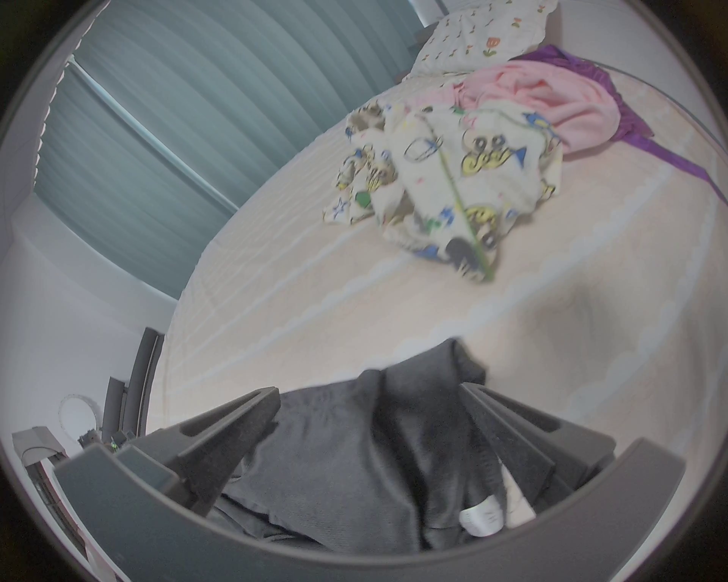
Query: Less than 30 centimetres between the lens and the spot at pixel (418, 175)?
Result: Yep
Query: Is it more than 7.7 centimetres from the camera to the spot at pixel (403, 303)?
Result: Yep
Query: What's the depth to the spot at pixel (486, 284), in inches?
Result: 5 inches
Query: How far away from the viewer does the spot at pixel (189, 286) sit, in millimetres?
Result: 823 millimetres
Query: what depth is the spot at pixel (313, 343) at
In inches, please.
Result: 7 inches
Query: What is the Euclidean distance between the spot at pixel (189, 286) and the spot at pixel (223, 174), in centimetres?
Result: 84 centimetres
